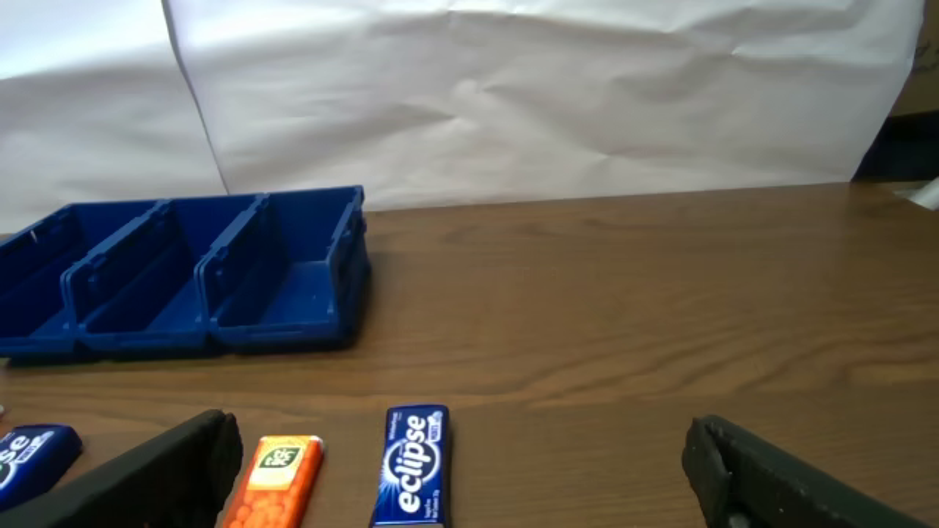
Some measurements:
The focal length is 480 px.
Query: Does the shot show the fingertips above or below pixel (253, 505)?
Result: Above
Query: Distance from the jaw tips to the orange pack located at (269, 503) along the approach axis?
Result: ~88 millimetres
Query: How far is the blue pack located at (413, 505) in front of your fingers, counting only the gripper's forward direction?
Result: ~81 millimetres
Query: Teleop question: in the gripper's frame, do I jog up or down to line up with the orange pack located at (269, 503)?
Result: Down
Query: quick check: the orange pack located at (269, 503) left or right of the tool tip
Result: Left
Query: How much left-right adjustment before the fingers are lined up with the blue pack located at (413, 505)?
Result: Left by 29 millimetres
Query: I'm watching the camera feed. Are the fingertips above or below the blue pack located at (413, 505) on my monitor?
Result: Above
